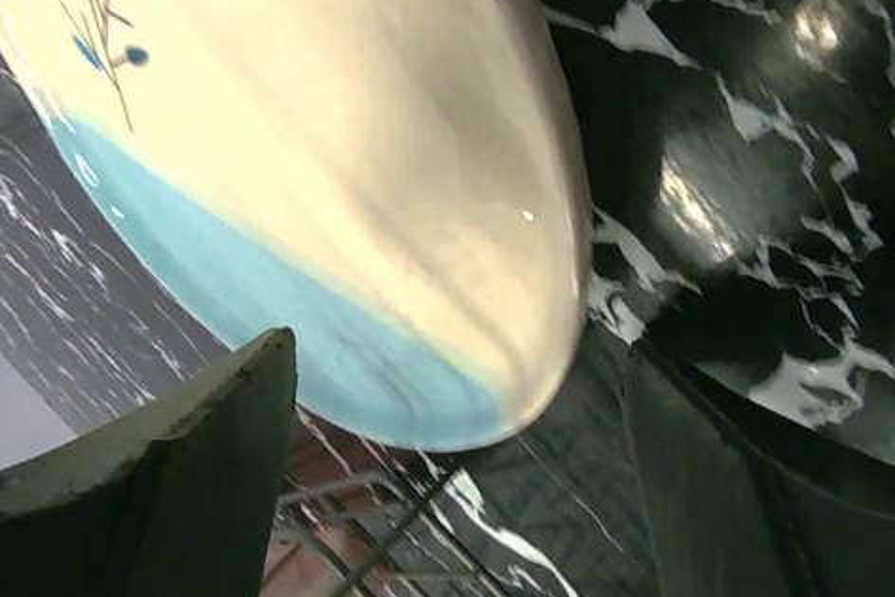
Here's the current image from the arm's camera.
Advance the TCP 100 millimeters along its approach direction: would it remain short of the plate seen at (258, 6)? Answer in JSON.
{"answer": false}
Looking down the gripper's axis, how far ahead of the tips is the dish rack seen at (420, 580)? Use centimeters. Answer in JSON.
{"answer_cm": 2.2}
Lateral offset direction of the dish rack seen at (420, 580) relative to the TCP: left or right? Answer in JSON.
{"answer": "left"}
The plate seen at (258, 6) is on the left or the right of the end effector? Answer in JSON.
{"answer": "left"}
